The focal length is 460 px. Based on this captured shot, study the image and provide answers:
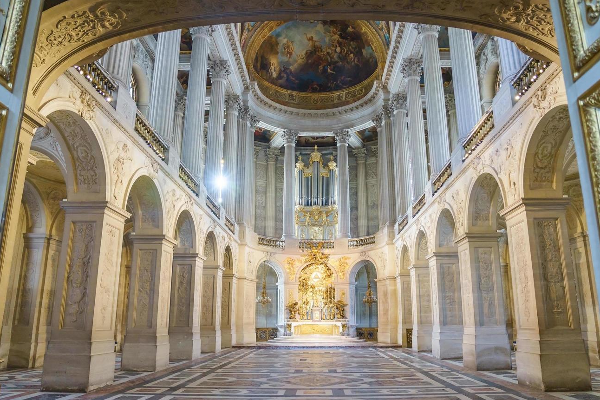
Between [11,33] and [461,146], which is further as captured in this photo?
[461,146]

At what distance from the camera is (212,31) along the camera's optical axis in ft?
63.1

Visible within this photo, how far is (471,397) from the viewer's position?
7244 millimetres

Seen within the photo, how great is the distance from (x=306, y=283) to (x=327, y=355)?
1088 centimetres

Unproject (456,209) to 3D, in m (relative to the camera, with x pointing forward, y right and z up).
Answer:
(12.92, 4.41, -0.26)

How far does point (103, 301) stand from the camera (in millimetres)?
9182

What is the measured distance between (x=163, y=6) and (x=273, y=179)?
87.8 feet

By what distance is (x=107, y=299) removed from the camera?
30.7ft

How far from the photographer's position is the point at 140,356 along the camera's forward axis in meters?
11.5

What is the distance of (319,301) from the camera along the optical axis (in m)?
26.9

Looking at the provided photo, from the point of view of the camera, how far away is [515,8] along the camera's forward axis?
17.8ft

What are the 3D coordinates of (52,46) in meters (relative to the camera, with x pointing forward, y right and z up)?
(5.73, -3.02, 1.87)

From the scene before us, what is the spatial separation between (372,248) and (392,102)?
8.05m

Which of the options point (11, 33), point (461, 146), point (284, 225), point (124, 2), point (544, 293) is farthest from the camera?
point (284, 225)

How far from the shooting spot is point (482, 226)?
472 inches

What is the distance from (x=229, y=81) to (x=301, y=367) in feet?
54.4

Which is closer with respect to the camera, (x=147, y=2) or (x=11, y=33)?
(x=11, y=33)

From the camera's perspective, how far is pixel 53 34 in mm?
5572

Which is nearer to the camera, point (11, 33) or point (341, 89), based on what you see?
point (11, 33)

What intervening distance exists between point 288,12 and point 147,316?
8764mm

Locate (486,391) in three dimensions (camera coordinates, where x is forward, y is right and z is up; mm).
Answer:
(7829, 3210, -3301)

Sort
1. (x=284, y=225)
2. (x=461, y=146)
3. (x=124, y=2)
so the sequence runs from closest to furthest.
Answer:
(x=124, y=2)
(x=461, y=146)
(x=284, y=225)

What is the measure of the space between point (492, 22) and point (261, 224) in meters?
26.5
